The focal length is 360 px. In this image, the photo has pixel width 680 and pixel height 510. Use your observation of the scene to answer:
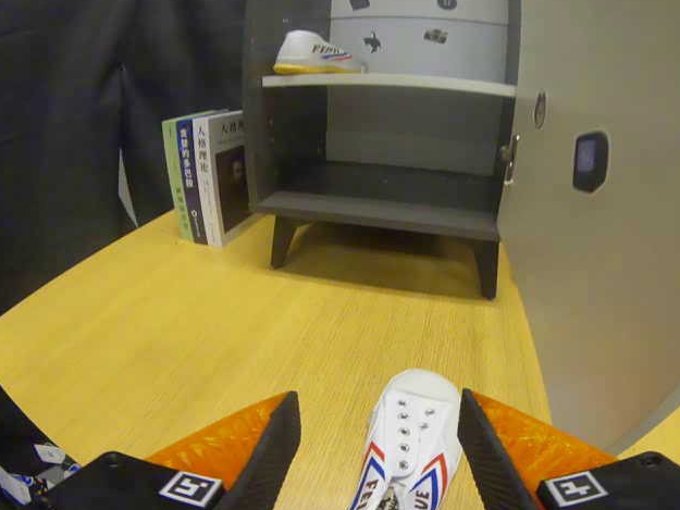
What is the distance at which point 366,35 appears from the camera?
0.562 m

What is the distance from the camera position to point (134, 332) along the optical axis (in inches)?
15.93

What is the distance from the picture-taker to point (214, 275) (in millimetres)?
506

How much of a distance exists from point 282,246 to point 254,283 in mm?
74

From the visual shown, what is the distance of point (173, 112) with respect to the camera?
2.695 ft

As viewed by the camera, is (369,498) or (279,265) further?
(279,265)

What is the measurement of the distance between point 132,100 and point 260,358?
933 millimetres

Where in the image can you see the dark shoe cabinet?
(384,71)

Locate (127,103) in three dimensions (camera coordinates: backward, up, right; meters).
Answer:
(-0.809, 0.492, -0.632)

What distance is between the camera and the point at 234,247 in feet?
1.890

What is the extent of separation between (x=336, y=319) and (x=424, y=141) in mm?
410

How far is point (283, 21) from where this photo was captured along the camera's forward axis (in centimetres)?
41.1

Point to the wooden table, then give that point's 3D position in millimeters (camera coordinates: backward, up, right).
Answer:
[172, 344], at (-383, -119, -204)

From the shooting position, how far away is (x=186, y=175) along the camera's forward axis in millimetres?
548

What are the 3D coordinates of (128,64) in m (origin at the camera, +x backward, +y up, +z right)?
(-0.752, 0.621, -0.639)

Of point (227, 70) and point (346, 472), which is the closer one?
point (346, 472)

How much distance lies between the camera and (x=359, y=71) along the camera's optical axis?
502 mm

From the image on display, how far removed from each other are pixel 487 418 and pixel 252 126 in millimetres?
429

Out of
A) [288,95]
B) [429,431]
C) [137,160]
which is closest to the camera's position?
[429,431]

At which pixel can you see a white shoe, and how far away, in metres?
(399, 473), 0.185 metres
